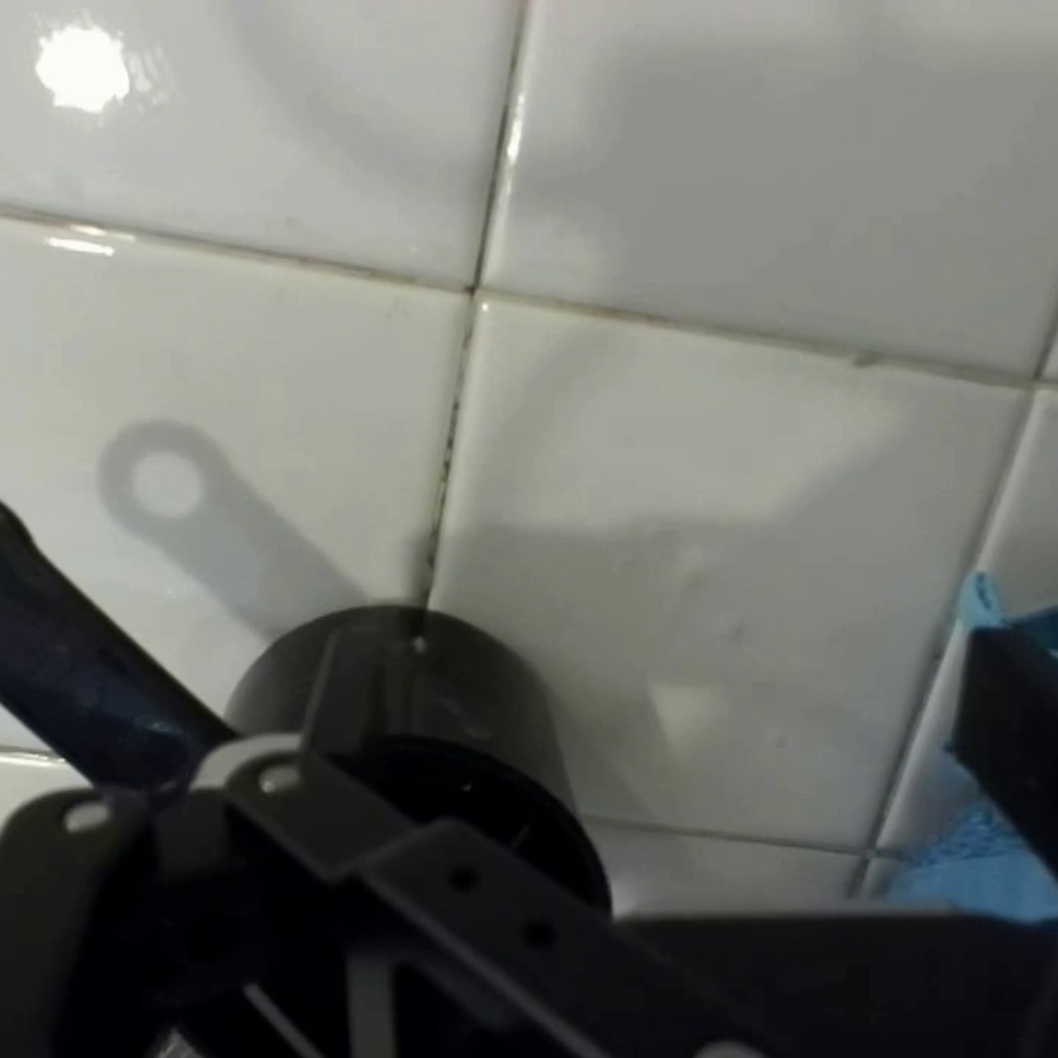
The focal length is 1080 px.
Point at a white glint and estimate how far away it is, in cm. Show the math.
Position in the image: (85, 69)
Edges: (40, 79), (124, 58)
Span in pixels = √((124 - 40)² + (79 - 58)²) = 87 px
Physical span ≈ 1.5 cm
Distance from the camera = focal length · physical span / span in pixels = 1080 · 1.5 / 87 = 18.6 cm
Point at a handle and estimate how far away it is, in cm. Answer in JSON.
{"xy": [68, 663], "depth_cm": 16.9}
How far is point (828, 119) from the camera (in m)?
0.19
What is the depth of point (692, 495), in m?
0.21
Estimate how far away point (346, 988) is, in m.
0.10
